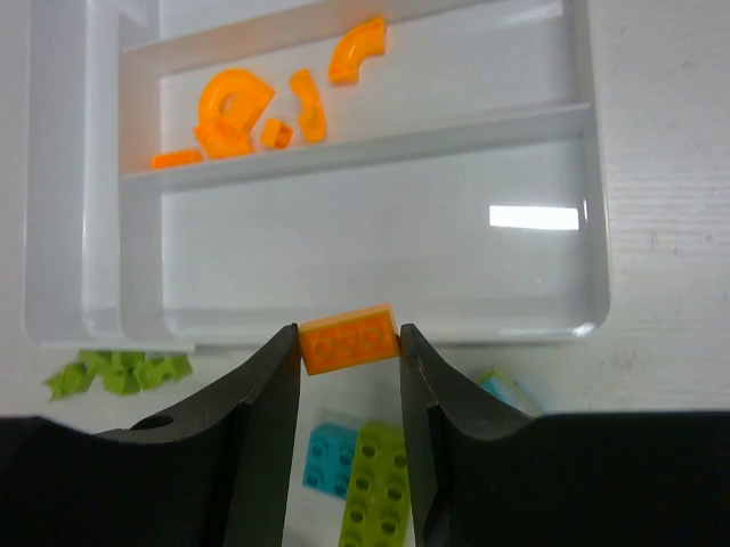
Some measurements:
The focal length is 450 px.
which of the tray located at x=595, y=229 and the orange brick located at x=348, y=337 does the camera see from farther away
=> The tray
Camera distance of the surface at x=105, y=17?
=> 325 millimetres
Depth estimate for the surface at x=165, y=253, please.
=> 299 millimetres
Compute the depth of the surface at x=41, y=324 in camera coordinates.
=> 293 millimetres
